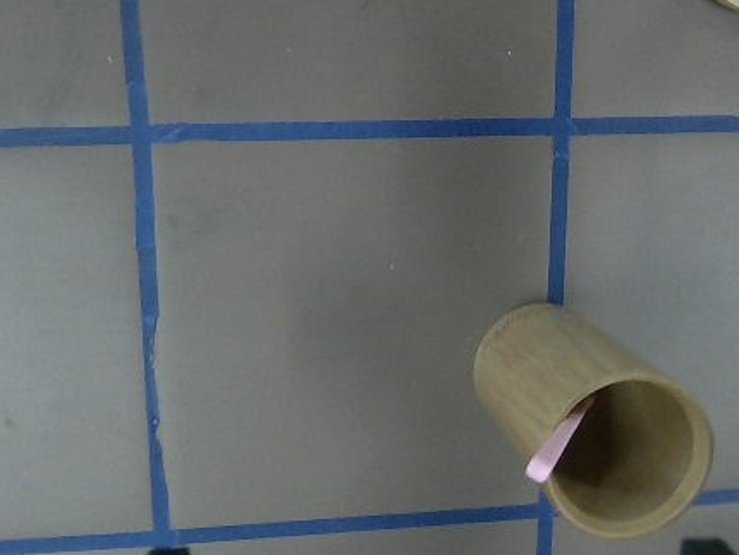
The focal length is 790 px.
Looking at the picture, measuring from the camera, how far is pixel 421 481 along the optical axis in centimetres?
49.3

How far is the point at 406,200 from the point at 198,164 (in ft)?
0.39

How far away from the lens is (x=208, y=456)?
474 mm

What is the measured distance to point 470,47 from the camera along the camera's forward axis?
1.442ft

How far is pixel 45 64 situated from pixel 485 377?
0.963 feet

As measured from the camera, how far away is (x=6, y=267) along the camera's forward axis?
0.44 m

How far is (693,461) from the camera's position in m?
0.37

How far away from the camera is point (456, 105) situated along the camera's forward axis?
1.464ft

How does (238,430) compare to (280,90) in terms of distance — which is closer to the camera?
(280,90)

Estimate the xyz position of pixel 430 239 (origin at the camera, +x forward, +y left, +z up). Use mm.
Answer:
(461, -35, 22)

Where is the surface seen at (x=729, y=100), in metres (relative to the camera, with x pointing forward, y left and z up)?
(0.462, -0.211, 0.104)

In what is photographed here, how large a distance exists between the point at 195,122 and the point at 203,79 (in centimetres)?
2.4

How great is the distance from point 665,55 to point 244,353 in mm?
297

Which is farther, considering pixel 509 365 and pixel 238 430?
pixel 238 430

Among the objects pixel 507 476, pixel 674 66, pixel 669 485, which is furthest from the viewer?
pixel 507 476

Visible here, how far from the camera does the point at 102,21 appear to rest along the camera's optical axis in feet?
1.37

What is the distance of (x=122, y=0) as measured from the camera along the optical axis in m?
0.41

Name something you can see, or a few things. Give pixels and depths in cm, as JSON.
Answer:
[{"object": "chopstick", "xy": [559, 442], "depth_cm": 36.6}]
